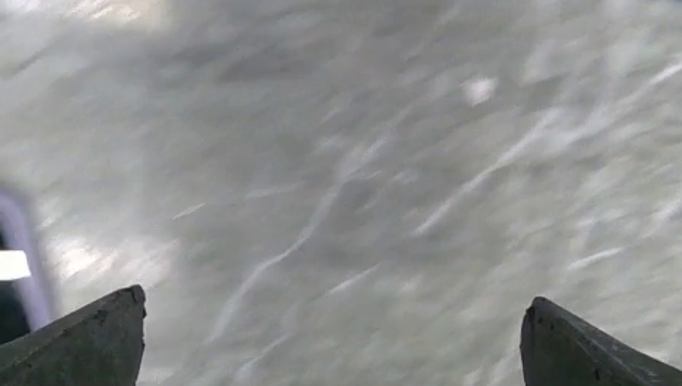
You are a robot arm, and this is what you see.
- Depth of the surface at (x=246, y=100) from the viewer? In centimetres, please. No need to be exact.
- Approx. 26 centimetres
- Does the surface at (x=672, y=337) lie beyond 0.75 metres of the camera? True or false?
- False
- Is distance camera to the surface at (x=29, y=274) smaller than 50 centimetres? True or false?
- True
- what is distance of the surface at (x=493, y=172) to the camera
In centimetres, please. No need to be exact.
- Approx. 29 centimetres
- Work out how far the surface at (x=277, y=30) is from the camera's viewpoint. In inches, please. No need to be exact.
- Approx. 10 inches
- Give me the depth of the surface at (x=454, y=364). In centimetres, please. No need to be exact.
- Approx. 32 centimetres
